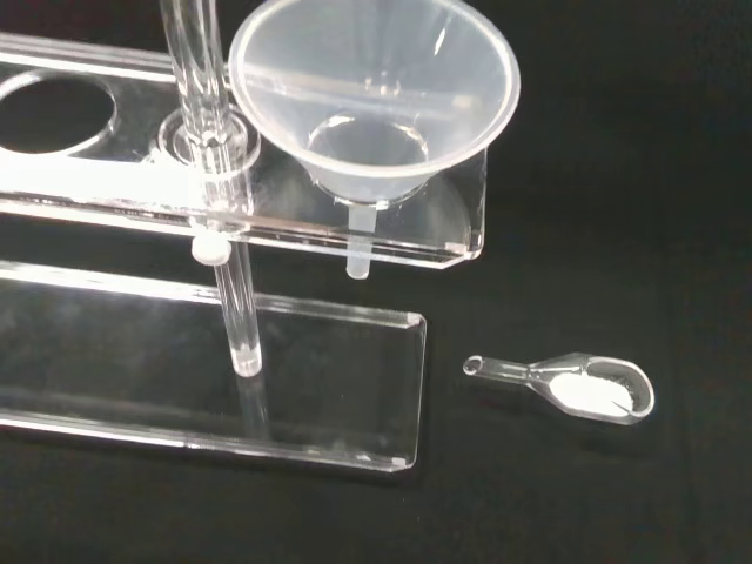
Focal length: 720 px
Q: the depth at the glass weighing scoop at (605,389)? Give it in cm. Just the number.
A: 41.1
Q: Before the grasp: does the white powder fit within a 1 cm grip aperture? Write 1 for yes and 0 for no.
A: 0
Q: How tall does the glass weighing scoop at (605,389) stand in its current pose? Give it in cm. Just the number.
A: 1.7
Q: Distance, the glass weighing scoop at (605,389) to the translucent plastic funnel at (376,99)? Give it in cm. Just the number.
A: 23.6
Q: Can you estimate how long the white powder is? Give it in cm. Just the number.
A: 4.6
